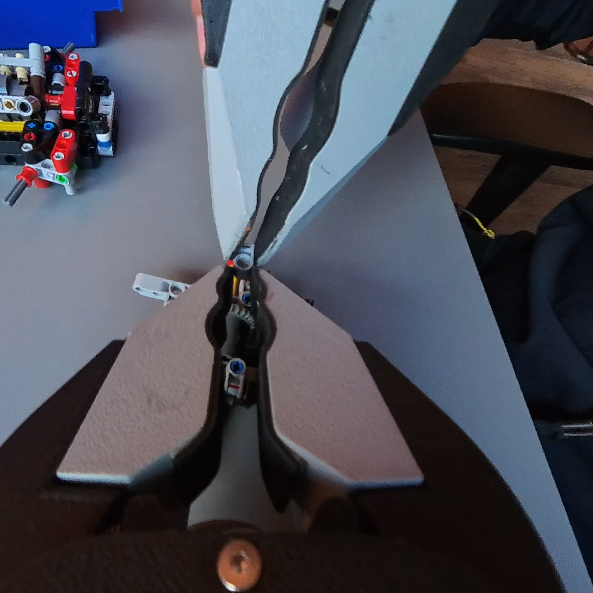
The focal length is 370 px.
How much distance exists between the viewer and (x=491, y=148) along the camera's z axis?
1.326 feet

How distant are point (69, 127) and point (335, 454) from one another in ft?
0.71

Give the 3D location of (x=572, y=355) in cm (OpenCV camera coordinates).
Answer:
(16.3, 3.6, 25.4)

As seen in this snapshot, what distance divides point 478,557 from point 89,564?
0.06m

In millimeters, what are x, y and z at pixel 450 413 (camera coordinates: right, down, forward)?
(76, 60, 203)

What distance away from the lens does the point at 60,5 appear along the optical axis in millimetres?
218

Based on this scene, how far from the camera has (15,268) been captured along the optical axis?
0.16 meters

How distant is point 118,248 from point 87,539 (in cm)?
16.1

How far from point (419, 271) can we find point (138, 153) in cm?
18.8

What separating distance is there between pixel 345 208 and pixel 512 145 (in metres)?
0.25

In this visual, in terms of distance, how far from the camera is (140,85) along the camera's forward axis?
24.7cm

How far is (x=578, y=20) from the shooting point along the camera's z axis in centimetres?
30.5

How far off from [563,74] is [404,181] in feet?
8.19

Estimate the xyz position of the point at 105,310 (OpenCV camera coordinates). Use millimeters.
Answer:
(-93, 6, 167)

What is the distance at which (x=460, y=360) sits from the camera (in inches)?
8.73

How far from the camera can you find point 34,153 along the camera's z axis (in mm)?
168

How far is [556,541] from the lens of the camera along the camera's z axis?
0.619 feet

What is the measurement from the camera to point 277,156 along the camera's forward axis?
0.841 feet
